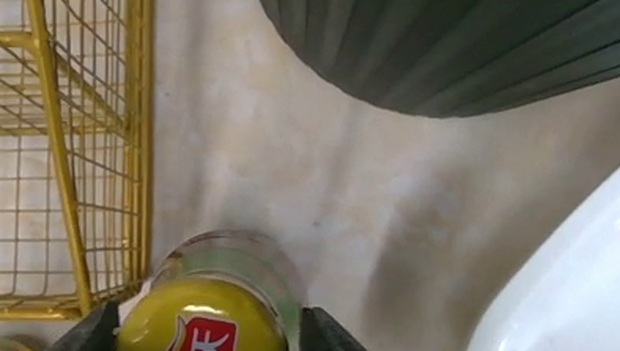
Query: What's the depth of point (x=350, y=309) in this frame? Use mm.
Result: about 312 millimetres
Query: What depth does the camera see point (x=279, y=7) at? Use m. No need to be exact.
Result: about 0.27 metres
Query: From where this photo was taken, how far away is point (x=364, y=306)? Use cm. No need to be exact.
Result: about 31 centimetres
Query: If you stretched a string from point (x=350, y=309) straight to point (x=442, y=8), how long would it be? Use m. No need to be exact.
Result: about 0.19 metres
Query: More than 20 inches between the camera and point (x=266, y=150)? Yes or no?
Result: no
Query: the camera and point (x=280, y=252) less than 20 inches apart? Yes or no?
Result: yes
